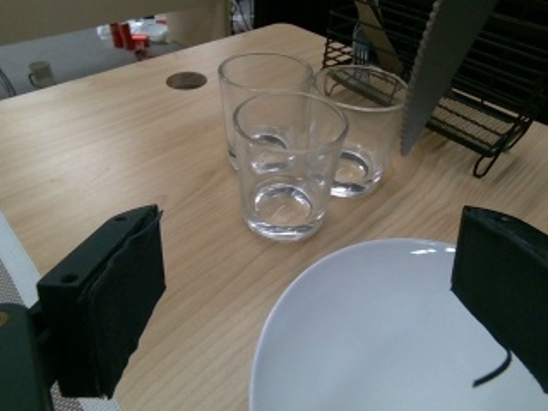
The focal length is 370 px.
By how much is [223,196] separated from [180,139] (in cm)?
9.4

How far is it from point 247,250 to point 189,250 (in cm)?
4.1

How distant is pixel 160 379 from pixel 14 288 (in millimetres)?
116

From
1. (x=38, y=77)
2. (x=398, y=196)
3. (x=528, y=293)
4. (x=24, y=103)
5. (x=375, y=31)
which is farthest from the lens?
(x=38, y=77)

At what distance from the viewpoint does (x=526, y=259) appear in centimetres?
6.8

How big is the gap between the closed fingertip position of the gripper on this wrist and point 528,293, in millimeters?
59

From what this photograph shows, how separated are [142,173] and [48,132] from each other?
12.1 cm

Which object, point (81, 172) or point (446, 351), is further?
point (81, 172)

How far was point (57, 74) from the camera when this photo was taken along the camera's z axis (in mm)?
1864

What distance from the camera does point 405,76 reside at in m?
0.373

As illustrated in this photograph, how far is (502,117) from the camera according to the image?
1.223 ft

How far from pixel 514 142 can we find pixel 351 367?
0.945 ft

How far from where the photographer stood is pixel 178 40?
223.8cm

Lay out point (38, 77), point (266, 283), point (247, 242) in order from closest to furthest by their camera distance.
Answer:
point (266, 283) → point (247, 242) → point (38, 77)

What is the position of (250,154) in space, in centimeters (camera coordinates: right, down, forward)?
(-1.4, -3.0, 22.4)

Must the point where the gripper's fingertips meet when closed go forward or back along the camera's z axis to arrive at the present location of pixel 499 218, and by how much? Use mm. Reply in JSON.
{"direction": "back", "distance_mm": 34}

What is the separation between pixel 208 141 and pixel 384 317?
23.0 cm

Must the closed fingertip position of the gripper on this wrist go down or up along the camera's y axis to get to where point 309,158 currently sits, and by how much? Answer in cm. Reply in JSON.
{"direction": "up", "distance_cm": 3.5}

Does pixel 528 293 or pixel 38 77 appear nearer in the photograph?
pixel 528 293

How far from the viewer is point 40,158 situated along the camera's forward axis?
0.331 meters

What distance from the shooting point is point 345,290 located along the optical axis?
22.8cm

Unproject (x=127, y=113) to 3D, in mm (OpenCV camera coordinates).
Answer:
(-154, -97, 391)

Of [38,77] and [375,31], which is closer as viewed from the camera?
[375,31]

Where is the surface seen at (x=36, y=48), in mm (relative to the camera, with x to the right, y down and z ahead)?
(-1334, -881, 2075)

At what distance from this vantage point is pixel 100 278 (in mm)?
61

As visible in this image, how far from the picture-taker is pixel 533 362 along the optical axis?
0.068 metres

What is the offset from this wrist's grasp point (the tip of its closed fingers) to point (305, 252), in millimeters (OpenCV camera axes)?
(13, 26, 153)
